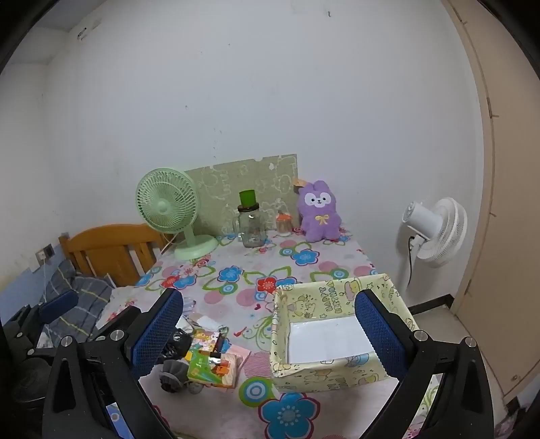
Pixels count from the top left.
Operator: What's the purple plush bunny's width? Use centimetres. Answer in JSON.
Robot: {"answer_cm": 12}
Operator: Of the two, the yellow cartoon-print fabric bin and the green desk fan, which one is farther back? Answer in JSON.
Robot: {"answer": "green desk fan"}
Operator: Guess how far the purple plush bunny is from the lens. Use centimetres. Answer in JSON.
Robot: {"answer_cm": 66}
